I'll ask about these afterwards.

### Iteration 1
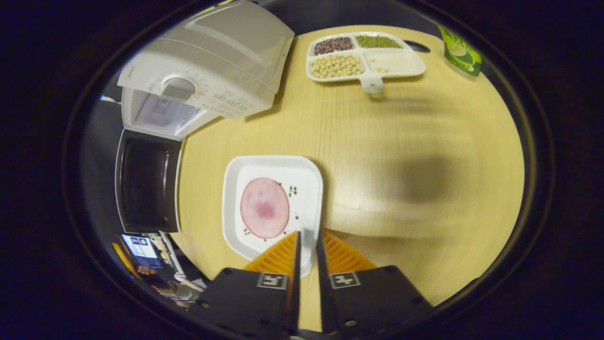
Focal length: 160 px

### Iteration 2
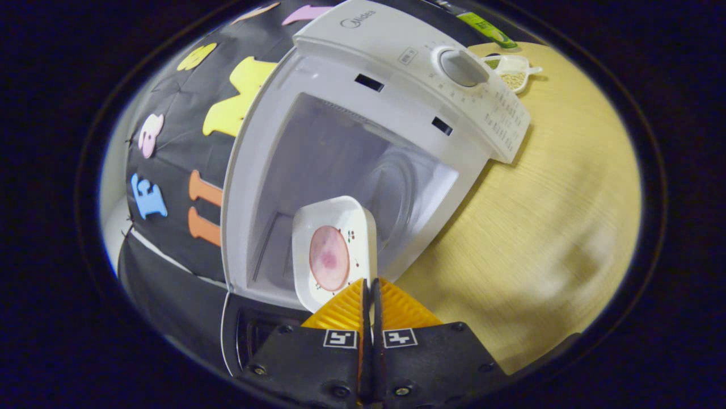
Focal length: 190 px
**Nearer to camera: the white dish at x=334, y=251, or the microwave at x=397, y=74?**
It looks like the microwave is nearer.

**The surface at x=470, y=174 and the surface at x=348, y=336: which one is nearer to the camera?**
the surface at x=348, y=336

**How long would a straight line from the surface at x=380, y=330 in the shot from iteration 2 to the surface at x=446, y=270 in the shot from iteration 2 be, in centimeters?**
Roughly 16.1 cm.

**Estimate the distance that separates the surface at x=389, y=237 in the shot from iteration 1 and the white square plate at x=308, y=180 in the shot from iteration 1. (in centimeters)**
They're about 10.5 cm apart.

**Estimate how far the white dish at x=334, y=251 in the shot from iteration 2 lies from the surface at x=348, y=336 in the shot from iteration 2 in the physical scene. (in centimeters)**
My estimate is 13.5 cm.

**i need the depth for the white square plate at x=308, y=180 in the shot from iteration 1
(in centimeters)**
15.3 cm.

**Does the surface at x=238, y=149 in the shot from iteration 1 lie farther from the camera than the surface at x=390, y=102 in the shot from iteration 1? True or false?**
True.

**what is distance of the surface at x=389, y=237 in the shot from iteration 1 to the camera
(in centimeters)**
It's roughly 11.3 cm from the lens.

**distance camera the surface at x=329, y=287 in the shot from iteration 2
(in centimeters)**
Approximately 19.3 cm.

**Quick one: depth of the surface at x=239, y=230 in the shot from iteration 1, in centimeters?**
It's about 19.1 cm away.

